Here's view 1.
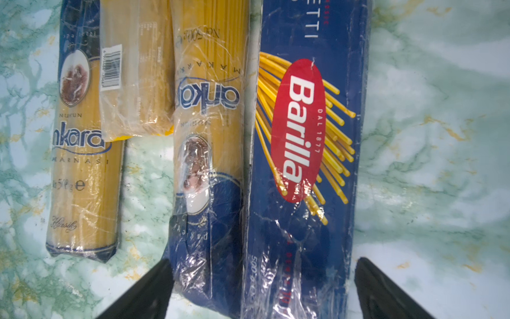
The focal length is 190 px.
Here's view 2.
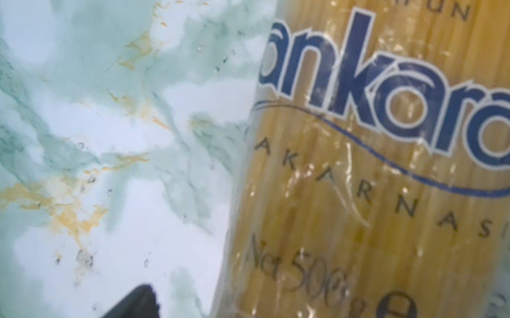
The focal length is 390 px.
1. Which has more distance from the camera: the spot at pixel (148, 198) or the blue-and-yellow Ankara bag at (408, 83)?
The spot at pixel (148, 198) is farther.
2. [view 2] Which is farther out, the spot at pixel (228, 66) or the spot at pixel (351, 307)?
The more distant is the spot at pixel (228, 66).
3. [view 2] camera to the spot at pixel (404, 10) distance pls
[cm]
7.8 centimetres or so.
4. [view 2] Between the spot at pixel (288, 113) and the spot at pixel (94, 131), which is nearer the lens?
The spot at pixel (288, 113).
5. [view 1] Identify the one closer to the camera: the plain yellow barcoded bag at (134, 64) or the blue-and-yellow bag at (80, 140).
I'd say the plain yellow barcoded bag.
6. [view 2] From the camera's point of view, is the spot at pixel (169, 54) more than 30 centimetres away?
No
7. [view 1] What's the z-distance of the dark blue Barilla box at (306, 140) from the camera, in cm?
The depth is 11.7 centimetres.
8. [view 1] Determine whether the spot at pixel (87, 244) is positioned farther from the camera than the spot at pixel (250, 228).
Yes
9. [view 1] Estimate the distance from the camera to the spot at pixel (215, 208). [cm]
The spot at pixel (215, 208) sits about 14.6 centimetres away.
